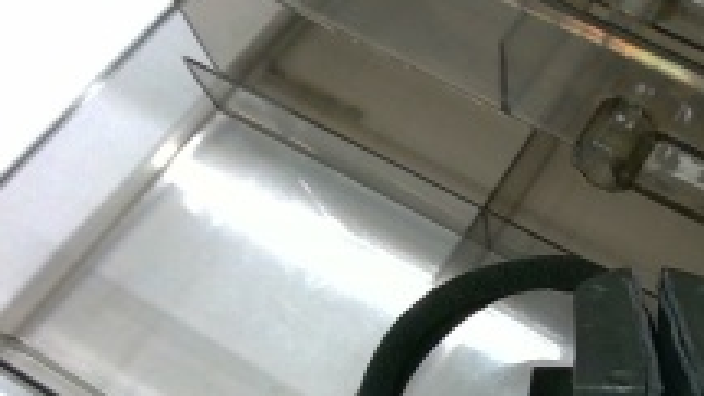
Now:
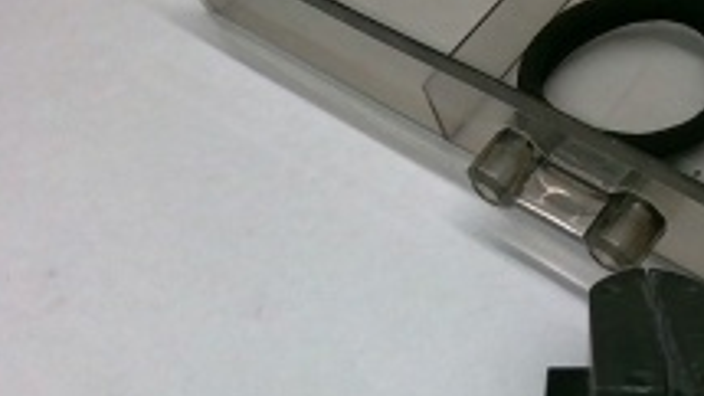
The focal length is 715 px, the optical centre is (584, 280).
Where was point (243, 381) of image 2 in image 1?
out of view
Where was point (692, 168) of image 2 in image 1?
out of view
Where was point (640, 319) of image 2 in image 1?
on the gripper
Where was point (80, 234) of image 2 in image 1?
out of view
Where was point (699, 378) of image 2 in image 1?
on the gripper
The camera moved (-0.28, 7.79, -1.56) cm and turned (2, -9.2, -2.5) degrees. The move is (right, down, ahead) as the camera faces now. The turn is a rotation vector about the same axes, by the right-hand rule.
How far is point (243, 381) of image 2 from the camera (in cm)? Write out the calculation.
Same point in image 1: out of view, so can't triangulate
Depth ≈ 13.0 cm
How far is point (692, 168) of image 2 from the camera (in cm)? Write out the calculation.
Same point in image 1: out of view, so can't triangulate
Depth ≈ 14.4 cm
